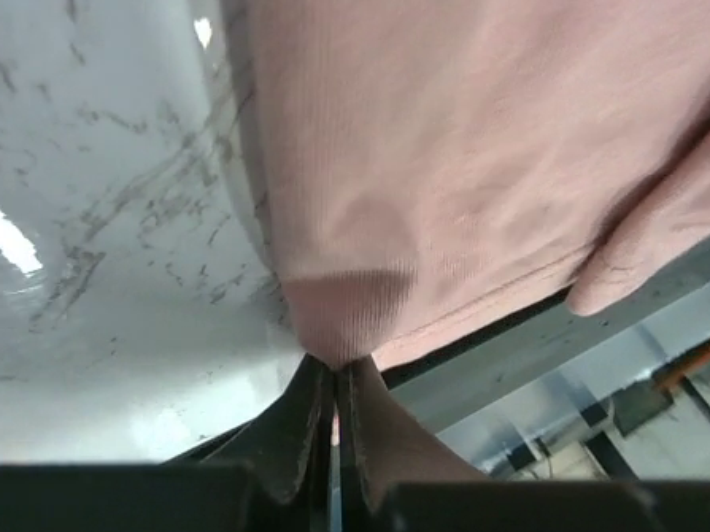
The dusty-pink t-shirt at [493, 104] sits 96 millimeters from the camera.
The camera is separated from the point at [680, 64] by 112 millimeters.
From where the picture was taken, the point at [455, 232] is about 127 millimeters away.
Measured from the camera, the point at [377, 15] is 71 millimeters away.
